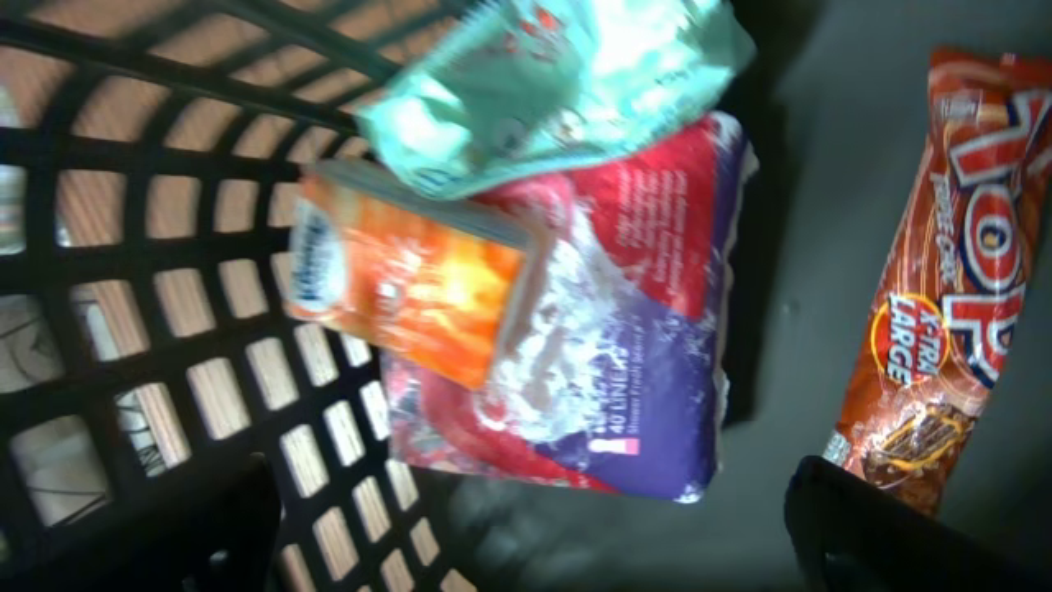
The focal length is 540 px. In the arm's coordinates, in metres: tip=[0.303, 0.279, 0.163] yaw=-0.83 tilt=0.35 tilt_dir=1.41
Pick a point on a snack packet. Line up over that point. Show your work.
Snack packet: at (594, 416)
Where the gripper would land: (583, 354)
Gap right in the image ≈ 0.005 m
Gap up in the image ≈ -0.022 m
Image right, in the arm's axes = (cos(yaw), sin(yaw)) = (cos(-0.83), sin(-0.83)) = (0.675, -0.738)
Image up, in the arm's axes = (-sin(yaw), cos(yaw)) = (0.738, 0.675)
Move = gap right × image right + gap up × image up = 0.005 × (0.675, -0.738) + (-0.022) × (0.738, 0.675) = (-0.013, -0.019) m
New position = tip + move = (0.303, 0.279) + (-0.013, -0.019) = (0.290, 0.260) m
Distance to move = √((-0.013)² + (-0.019)²) = 0.023 m
Already lined up (within 0.02 m)? 0.023 ≥ 0.02, so no
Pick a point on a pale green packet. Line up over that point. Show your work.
Pale green packet: at (564, 81)
Where the gripper would land: (583, 354)
Gap right in the image ≈ -0.008 m
Gap up in the image ≈ 0.085 m
Image right, in the arm's axes = (cos(yaw), sin(yaw)) = (cos(-0.83), sin(-0.83)) = (0.675, -0.738)
Image up, in the arm's axes = (-sin(yaw), cos(yaw)) = (0.738, 0.675)
Move = gap right × image right + gap up × image up = -0.008 × (0.675, -0.738) + 0.085 × (0.738, 0.675) = (0.057, 0.063) m
New position = tip + move = (0.303, 0.279) + (0.057, 0.063) = (0.360, 0.342) m
Distance to move = √(0.057² + 0.063²) = 0.085 m
Already lined up (within 0.02 m)? 0.085 ≥ 0.02, so no
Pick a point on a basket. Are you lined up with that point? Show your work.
Basket: at (184, 96)
Where the gripper would land: (583, 354)
Gap right in the image ≈ -0.104 m
Gap up in the image ≈ 0.076 m
Image right, in the arm's axes = (cos(yaw), sin(yaw)) = (cos(-0.83), sin(-0.83)) = (0.675, -0.738)
Image up, in the arm's axes = (-sin(yaw), cos(yaw)) = (0.738, 0.675)
Move = gap right × image right + gap up × image up = -0.104 × (0.675, -0.738) + 0.076 × (0.738, 0.675) = (-0.014, 0.128) m
New position = tip + move = (0.303, 0.279) + (-0.014, 0.128) = (0.289, 0.407) m
Distance to move = √((-0.014)² + 0.128²) = 0.129 m
Lined up (within 0.02 m)? 0.129 ≥ 0.02, so no
